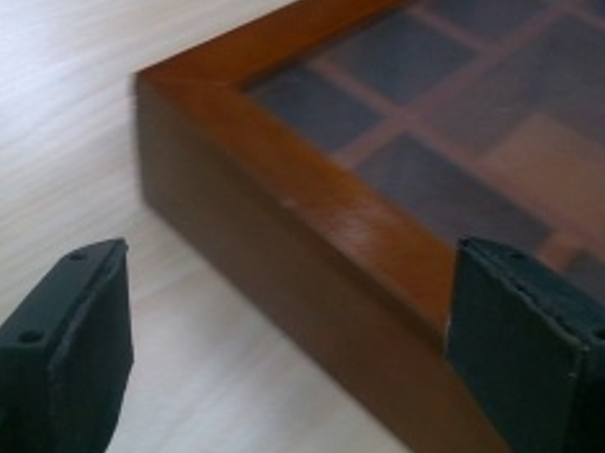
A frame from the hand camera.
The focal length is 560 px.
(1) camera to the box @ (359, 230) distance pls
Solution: 16.1 cm.
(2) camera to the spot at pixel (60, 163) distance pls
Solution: 23.4 cm.
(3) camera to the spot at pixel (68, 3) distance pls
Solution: 30.8 cm.
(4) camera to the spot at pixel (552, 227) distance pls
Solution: 18.5 cm.
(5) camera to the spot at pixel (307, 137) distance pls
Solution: 18.8 cm.
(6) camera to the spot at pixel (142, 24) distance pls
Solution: 30.6 cm.
